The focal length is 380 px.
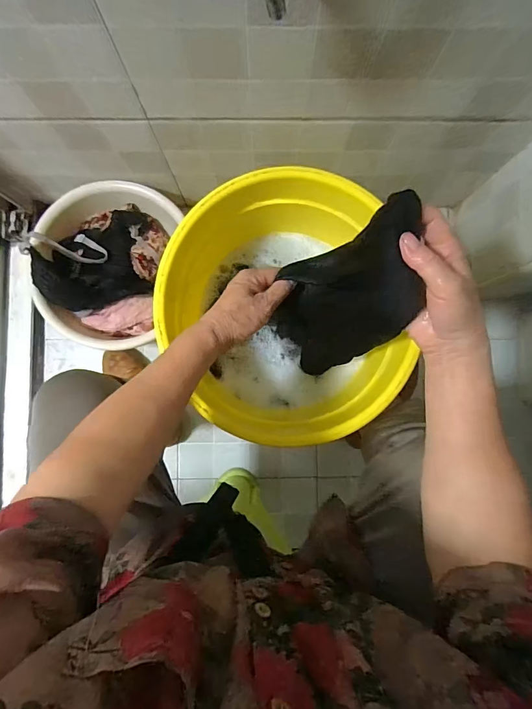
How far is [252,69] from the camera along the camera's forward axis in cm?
45.9

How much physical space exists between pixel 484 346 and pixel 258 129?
0.453 meters

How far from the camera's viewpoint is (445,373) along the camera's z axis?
0.344 m

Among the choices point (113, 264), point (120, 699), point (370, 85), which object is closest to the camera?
point (120, 699)

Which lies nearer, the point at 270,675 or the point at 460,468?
the point at 270,675

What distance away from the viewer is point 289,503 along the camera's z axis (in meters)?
0.795

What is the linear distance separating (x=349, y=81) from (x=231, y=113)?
16.5cm

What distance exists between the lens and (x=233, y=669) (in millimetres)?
218

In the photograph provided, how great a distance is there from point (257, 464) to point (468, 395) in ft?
1.821

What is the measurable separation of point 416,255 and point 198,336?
21.2cm

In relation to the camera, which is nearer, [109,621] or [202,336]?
[109,621]

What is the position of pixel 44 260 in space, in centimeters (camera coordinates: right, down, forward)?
(-41.0, -17.3, 70.1)

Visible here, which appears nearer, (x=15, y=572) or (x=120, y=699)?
(x=120, y=699)

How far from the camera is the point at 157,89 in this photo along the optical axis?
0.501m

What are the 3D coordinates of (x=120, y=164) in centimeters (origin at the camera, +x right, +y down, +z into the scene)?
(-25.3, -33.0, 65.8)

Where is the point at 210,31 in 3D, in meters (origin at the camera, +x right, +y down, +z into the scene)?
(-0.061, -0.353, 0.414)

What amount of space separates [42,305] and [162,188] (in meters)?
0.314

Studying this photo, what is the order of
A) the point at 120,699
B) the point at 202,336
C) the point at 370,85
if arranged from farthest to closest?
1. the point at 370,85
2. the point at 202,336
3. the point at 120,699

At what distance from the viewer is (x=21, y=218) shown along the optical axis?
2.516 feet

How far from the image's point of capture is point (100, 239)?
0.747 meters

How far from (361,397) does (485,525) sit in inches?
9.91

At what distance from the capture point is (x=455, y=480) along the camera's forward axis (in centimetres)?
32.4

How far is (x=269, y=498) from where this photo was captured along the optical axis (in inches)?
31.41
